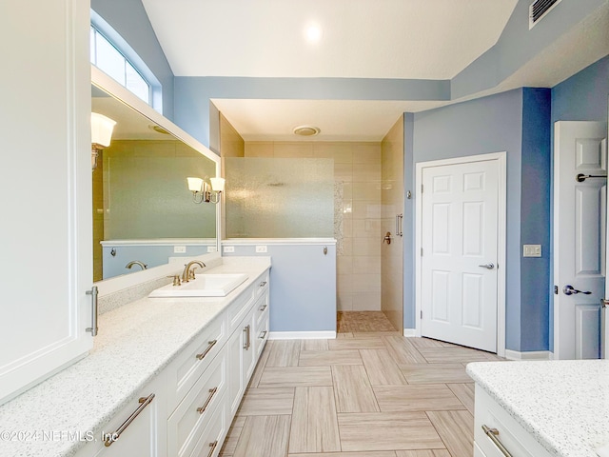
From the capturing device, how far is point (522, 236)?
2.37m

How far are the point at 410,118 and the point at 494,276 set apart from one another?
1907 mm

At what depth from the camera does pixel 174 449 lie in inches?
36.7

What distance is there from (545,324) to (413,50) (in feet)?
9.37

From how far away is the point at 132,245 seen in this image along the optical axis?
1500mm

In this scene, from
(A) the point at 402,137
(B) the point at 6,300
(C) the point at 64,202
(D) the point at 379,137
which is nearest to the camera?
(B) the point at 6,300

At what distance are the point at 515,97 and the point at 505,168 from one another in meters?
0.66

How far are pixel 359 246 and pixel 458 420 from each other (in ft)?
8.03

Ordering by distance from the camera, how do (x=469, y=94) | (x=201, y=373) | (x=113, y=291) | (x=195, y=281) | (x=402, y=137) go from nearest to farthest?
1. (x=201, y=373)
2. (x=113, y=291)
3. (x=195, y=281)
4. (x=469, y=94)
5. (x=402, y=137)

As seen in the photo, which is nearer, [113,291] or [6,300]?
[6,300]

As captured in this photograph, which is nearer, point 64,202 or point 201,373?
point 64,202

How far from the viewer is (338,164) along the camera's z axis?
12.8 feet

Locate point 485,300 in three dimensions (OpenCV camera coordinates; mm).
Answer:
(1836, 727, 2543)

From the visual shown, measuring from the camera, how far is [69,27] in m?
0.79

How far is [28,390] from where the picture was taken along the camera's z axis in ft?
2.25

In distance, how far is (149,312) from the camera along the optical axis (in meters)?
1.32

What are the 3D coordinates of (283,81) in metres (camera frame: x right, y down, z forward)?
(-0.22, -1.50, 2.57)

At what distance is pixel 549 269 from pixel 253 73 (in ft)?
11.2

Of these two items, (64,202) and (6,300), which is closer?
(6,300)

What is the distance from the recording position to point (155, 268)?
5.62 ft

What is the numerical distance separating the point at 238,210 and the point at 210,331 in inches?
73.5

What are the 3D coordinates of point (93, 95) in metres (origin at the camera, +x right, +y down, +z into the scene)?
(-1.02, -0.64, 1.21)

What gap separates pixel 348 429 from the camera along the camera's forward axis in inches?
63.7
